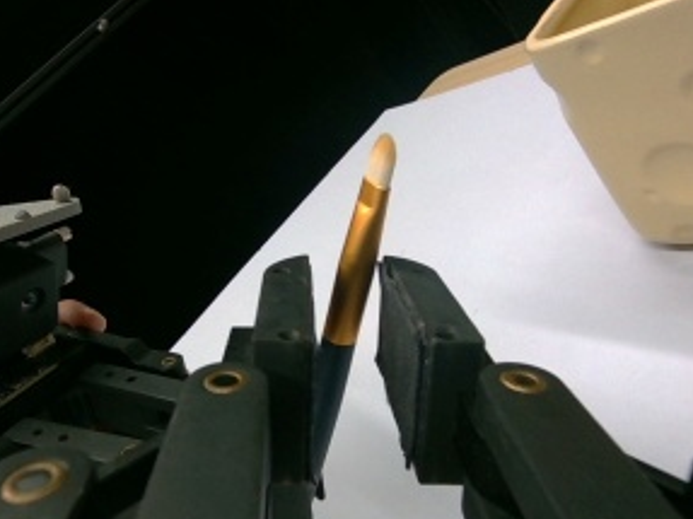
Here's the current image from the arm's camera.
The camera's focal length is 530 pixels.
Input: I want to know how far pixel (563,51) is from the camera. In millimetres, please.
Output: Estimated at 187 millimetres.
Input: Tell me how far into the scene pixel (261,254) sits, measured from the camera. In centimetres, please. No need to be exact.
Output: It's 58 centimetres away.
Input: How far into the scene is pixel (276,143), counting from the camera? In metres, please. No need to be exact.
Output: It's about 1.25 metres away.
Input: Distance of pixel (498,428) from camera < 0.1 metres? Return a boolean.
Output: True
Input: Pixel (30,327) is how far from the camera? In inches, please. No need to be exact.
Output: Roughly 7 inches from the viewpoint.
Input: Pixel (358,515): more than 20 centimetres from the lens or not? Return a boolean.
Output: True
